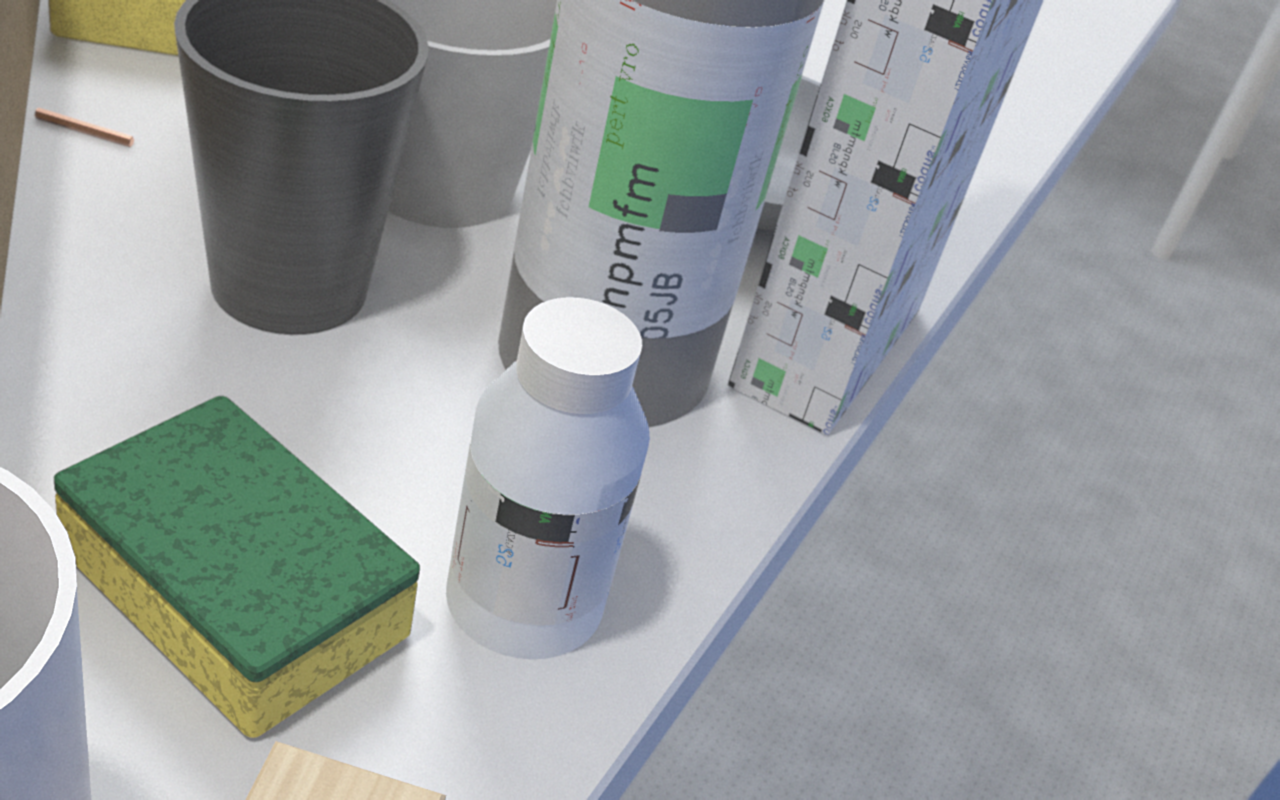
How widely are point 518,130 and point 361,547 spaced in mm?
200

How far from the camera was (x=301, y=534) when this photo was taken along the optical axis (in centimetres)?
40.6

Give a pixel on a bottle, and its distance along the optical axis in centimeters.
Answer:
(549, 483), 38.3 centimeters

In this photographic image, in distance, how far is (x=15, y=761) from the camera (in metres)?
0.27

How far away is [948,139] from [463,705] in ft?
0.72

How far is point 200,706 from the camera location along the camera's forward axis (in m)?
0.40

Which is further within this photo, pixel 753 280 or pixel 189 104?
pixel 753 280

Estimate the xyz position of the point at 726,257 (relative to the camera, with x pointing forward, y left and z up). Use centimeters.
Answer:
(47.3, -2.7, 4.4)

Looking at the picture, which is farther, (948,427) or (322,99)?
(948,427)

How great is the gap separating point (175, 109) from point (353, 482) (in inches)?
8.38

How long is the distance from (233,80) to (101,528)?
5.30 inches

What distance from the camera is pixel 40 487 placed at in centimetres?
44.0

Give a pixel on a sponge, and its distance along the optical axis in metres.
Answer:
(237,561), 0.395 metres

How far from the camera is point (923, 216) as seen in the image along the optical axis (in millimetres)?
488

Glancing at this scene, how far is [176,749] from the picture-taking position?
1.262 ft

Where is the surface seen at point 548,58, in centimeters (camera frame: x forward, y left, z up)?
(45.4, 2.7, 10.2)

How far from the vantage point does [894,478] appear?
5.548 ft

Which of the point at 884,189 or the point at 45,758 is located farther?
the point at 884,189

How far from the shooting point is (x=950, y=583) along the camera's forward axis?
62.38 inches
